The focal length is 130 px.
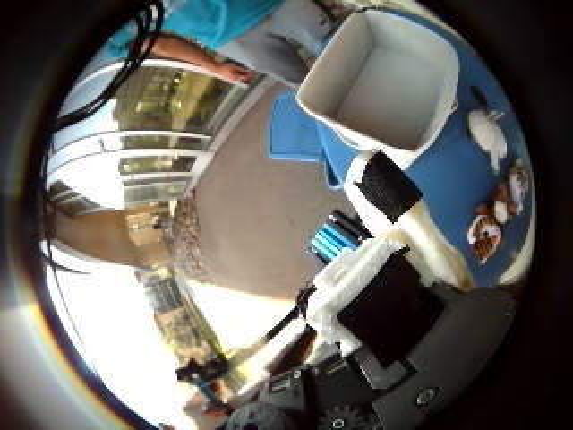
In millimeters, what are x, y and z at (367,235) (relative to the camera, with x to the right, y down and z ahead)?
(248, 74, 376)

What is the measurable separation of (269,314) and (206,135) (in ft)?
10.875

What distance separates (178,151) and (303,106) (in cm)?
286.8

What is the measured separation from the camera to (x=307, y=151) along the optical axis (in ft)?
2.473

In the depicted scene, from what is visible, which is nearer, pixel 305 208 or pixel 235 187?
pixel 305 208

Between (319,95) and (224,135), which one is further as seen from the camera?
(224,135)

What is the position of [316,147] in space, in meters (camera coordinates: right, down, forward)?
(0.166, -0.356, 0.718)

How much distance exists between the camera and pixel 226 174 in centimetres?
226.4

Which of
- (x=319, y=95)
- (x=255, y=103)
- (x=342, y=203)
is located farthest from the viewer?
(x=255, y=103)

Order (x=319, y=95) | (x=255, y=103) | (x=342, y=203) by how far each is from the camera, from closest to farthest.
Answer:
(x=319, y=95), (x=342, y=203), (x=255, y=103)

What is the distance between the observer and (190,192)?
12.394 ft

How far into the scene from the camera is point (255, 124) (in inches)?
65.63

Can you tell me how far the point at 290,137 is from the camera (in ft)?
2.651

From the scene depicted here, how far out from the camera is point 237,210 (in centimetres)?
216.2

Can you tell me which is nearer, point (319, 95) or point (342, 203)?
point (319, 95)

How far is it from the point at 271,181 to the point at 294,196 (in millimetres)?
375

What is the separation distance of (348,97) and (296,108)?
0.612 meters

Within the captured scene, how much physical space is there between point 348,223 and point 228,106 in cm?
224.8

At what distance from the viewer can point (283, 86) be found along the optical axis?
129.2cm

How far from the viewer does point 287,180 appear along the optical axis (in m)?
1.471

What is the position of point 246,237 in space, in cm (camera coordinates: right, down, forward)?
(-63.4, 41.4, 210.1)

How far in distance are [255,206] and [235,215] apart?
0.575 metres

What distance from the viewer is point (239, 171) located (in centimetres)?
200.9
